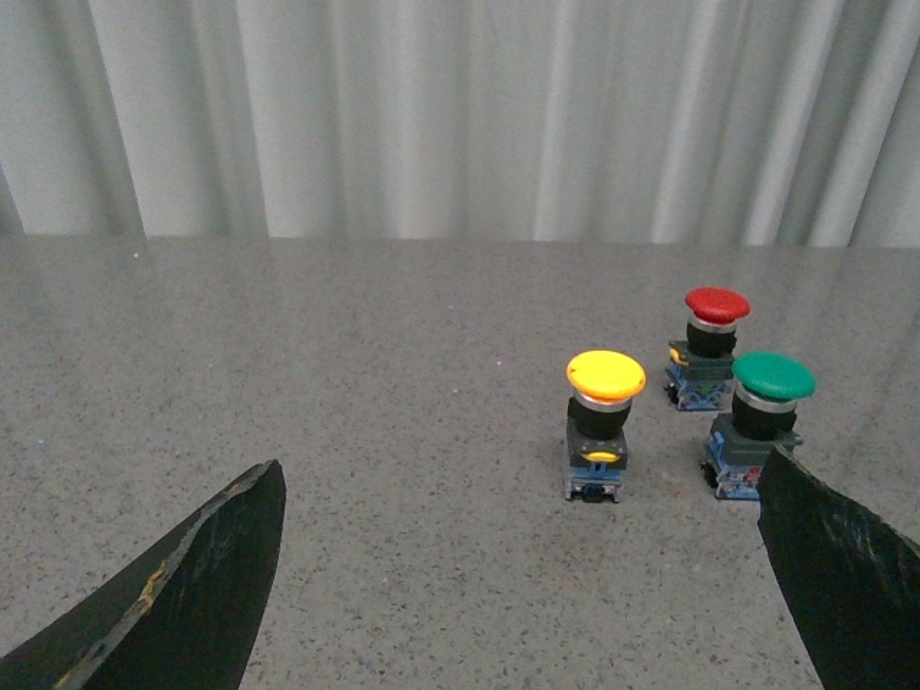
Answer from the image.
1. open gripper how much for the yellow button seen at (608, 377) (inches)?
I'd say 1.4 in.
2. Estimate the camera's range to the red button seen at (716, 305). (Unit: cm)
Approximately 35.2 cm.
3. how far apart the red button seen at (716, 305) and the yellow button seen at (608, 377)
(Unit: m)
About 0.121 m.
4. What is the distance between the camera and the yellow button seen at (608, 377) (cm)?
27.7 cm from the camera.
